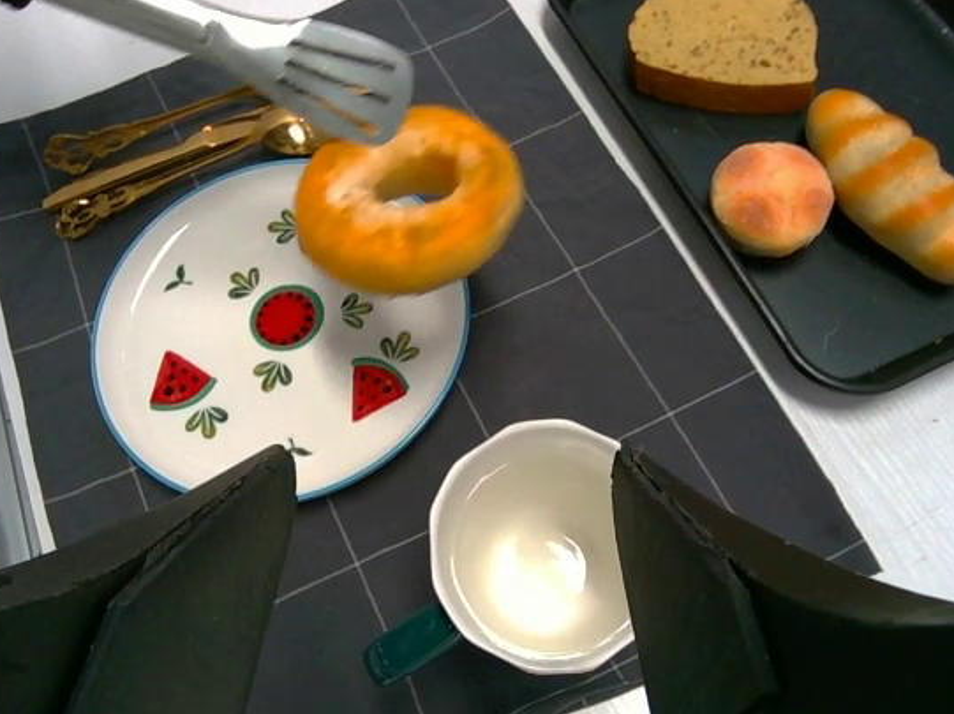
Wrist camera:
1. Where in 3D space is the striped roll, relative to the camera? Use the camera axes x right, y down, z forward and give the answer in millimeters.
[215, -105, 353]
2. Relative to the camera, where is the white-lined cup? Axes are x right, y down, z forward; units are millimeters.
[25, 75, 328]
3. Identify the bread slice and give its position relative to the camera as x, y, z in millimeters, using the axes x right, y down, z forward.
[147, -212, 417]
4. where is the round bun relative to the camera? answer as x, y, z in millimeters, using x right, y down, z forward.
[152, -100, 360]
